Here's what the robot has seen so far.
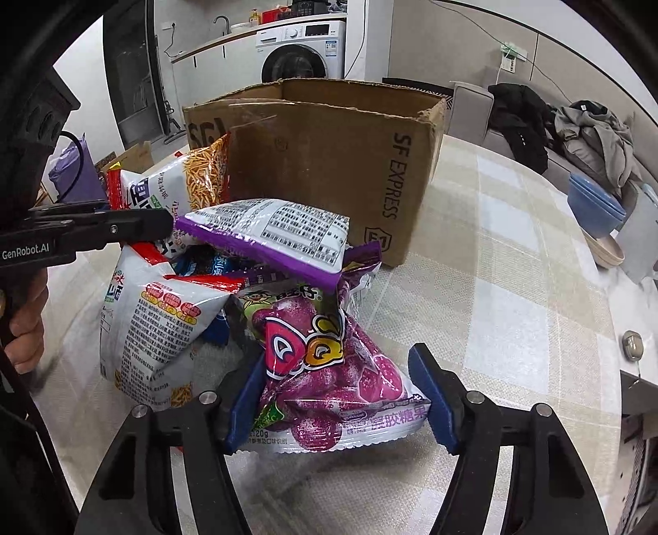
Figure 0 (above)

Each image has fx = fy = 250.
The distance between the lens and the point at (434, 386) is 81 mm.
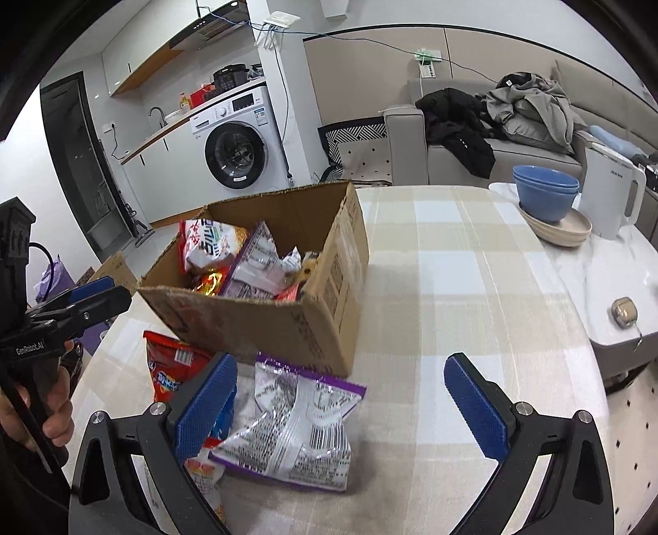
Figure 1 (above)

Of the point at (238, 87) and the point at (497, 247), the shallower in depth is the point at (497, 247).
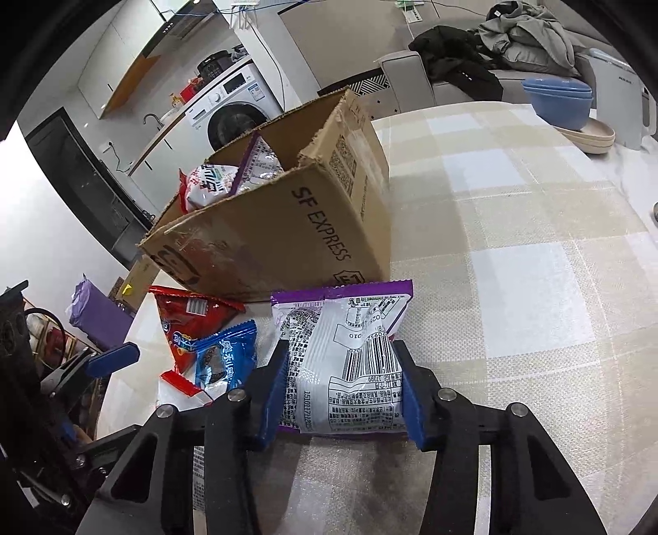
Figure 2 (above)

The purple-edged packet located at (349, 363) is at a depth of 109 mm.
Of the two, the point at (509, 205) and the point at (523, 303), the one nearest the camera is the point at (523, 303).
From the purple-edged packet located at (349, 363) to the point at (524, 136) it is 340 mm.
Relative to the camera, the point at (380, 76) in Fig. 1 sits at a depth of 1486 mm.
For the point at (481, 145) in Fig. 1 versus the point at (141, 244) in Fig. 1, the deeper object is the point at (141, 244) in Fig. 1.
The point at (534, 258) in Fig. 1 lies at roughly 262 mm from the camera.
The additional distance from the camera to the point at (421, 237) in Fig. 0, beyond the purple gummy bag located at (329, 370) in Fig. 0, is 110 mm.
